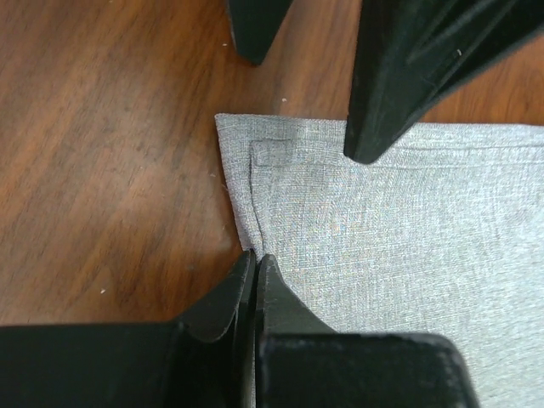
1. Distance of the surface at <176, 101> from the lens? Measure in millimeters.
146
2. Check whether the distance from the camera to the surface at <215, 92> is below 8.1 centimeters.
no
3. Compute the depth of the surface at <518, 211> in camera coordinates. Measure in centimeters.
20.7
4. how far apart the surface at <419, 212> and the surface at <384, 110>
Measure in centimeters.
11.1
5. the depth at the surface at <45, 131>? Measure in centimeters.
12.9
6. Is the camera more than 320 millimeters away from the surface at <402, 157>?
no
